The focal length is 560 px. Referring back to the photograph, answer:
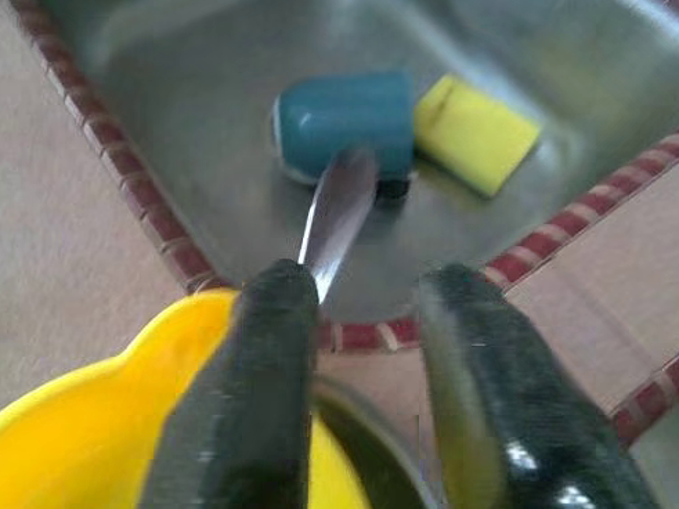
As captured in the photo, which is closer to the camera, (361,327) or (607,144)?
(361,327)

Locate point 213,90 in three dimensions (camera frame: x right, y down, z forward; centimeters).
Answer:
(-10.6, -13.8, 46.3)

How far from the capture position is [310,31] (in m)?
0.517

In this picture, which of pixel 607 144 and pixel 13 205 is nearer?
pixel 13 205

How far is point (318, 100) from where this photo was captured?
1.286 ft

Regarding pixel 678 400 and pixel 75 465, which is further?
pixel 678 400

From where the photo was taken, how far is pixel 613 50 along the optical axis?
37.7cm

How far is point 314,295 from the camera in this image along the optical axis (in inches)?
3.73

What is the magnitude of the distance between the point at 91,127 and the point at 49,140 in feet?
0.063

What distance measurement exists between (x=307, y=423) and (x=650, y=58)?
379 millimetres

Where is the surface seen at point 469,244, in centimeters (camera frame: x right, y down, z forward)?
(9.9, -0.8, 42.3)

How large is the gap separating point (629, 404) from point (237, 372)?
0.690ft

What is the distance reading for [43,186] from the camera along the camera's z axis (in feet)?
0.779

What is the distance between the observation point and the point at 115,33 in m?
0.457

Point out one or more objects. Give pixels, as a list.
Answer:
- spoon handle (335, 217)

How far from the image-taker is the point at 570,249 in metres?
0.253

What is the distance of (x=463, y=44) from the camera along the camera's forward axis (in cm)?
49.2

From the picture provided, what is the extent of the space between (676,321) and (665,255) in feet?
0.106
